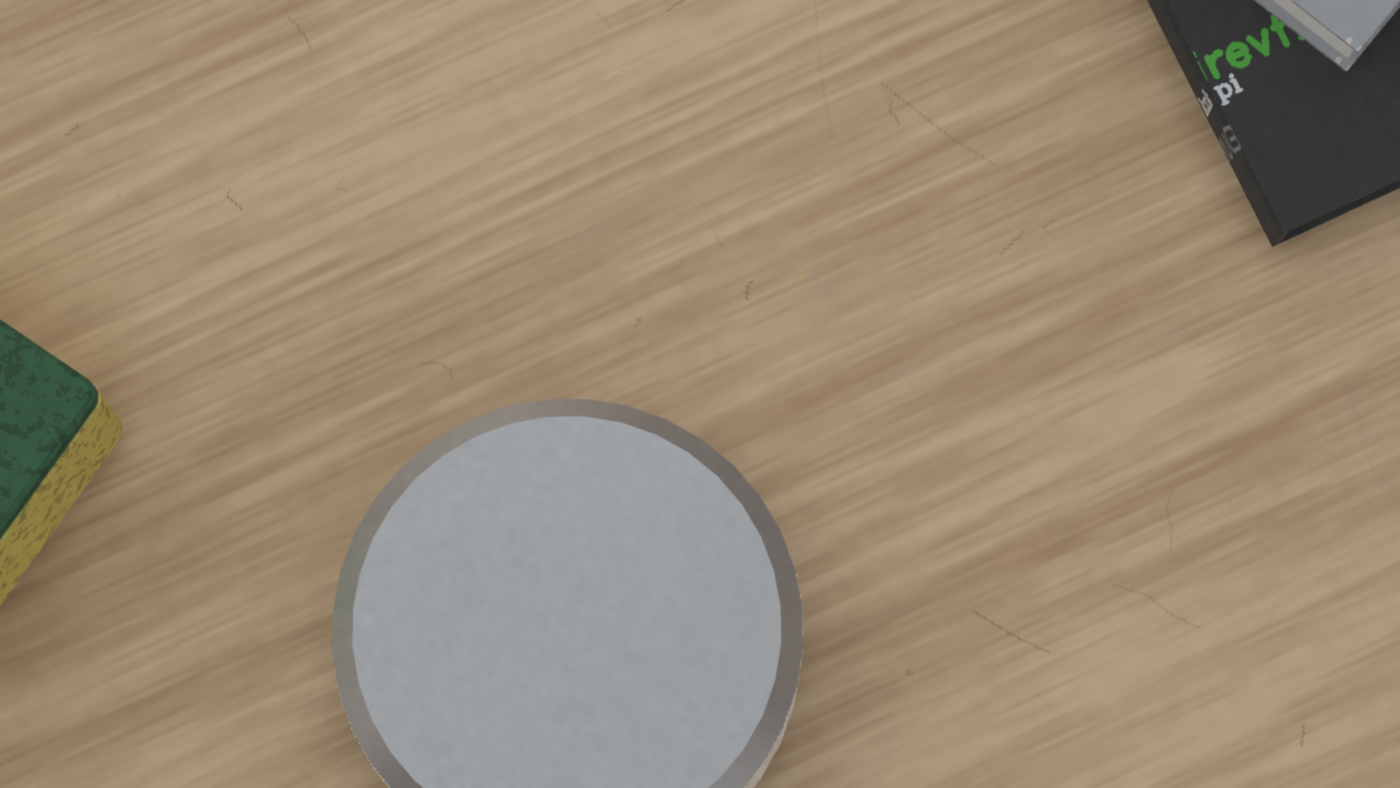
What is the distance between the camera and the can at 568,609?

29.6 inches.

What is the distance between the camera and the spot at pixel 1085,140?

31.6 inches.

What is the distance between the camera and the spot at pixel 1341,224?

31.5 inches.

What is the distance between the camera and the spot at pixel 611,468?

29.7 inches.

